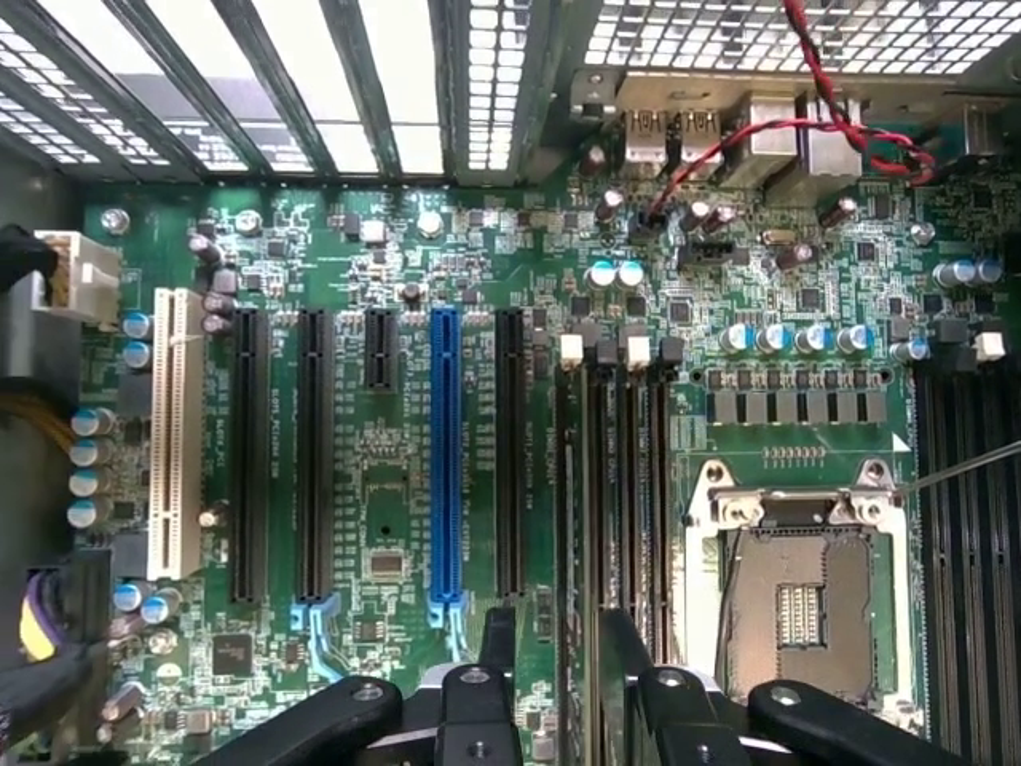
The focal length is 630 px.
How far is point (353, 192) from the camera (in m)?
0.206
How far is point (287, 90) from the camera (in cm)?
15.1
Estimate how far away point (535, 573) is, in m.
0.202
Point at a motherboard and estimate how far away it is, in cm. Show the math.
Position in the image: (391, 414)
Edge pixels: (88, 465), (914, 465)
Apparent span = 914 - 88 = 826 px
Physical span ≈ 26.8 cm
Distance = focal length × physical span / apparent span = 630 × 26.8 / 826 = 20.4 cm
